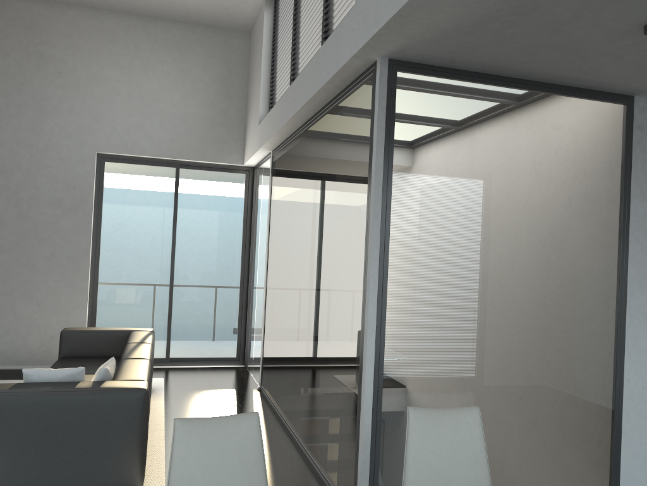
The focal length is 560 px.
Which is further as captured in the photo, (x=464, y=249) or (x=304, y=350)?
(x=304, y=350)

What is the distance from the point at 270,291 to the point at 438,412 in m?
3.94

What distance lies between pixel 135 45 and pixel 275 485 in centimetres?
576

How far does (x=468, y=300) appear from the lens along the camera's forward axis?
335 centimetres

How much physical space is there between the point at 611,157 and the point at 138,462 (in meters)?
3.60

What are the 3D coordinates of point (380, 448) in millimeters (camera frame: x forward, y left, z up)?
(3191, -322, -1171)

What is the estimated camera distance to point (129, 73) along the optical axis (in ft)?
23.4

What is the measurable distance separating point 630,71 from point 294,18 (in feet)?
10.3

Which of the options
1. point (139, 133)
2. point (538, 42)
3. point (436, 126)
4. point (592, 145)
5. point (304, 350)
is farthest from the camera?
point (139, 133)

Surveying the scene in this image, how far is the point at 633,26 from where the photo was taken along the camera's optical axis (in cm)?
264

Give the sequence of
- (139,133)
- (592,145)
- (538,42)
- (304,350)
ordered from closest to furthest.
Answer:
(538,42), (592,145), (304,350), (139,133)

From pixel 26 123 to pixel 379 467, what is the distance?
5.99m

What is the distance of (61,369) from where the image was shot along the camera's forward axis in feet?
11.9

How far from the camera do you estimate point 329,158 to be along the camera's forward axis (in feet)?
13.5

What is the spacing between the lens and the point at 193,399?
578cm

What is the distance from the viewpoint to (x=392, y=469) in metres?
3.21

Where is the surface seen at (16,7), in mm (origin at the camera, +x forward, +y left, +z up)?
(6783, 3721, 2842)

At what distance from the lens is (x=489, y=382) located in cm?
339

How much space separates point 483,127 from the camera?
3389 millimetres

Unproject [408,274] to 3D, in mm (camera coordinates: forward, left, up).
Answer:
(3249, -493, -181)

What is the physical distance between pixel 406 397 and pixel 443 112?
5.51ft

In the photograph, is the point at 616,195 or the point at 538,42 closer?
the point at 538,42
